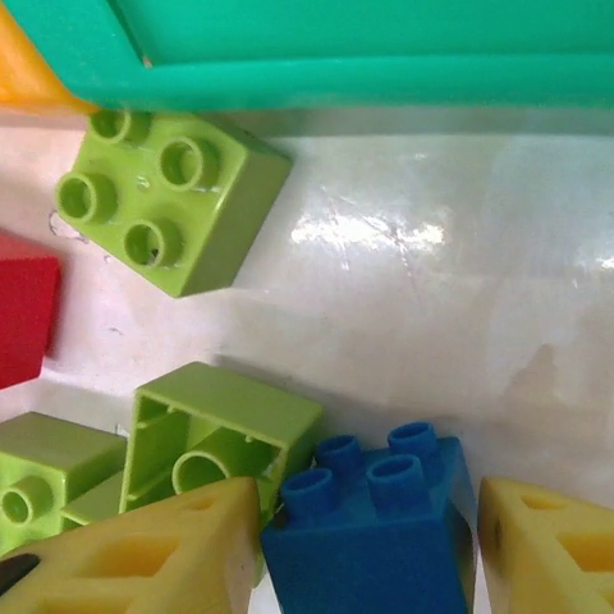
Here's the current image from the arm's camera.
In a left-right flipped copy of this picture, which side would the upturned lime brick at <219, 429> be on relative to the blue brick at <372, 557>, left or right?
a) left
b) right
Answer: b)
If you extend the line from the blue brick at <372, 557> through the upturned lime brick at <219, 429> beyond the upturned lime brick at <219, 429>, does it keep heading left or right horizontally?
a) right
b) left
Answer: b)
Suppose the right side of the image were blacked out. Would the square lime brick at <174, 198> be hidden?
a) yes
b) no
Answer: b)
